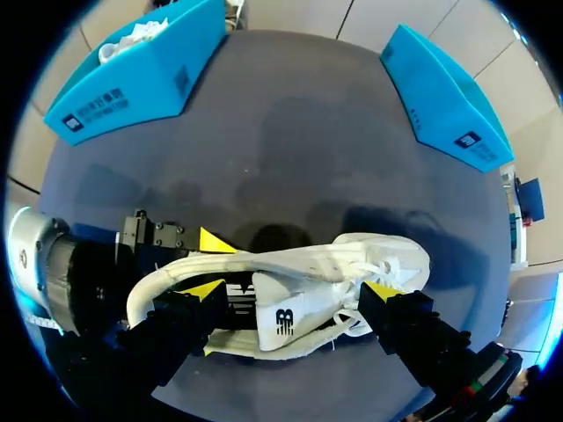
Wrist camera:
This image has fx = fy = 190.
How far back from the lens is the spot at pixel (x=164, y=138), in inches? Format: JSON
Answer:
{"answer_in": 7.9}
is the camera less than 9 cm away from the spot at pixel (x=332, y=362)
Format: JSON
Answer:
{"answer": false}
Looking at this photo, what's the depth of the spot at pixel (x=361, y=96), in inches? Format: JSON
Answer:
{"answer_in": 10.7}
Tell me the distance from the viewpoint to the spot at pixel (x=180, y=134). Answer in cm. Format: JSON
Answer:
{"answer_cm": 20.4}
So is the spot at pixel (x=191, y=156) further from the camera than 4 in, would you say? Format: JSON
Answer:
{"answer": true}
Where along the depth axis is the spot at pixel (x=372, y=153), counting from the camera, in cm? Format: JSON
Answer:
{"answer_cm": 24.7}
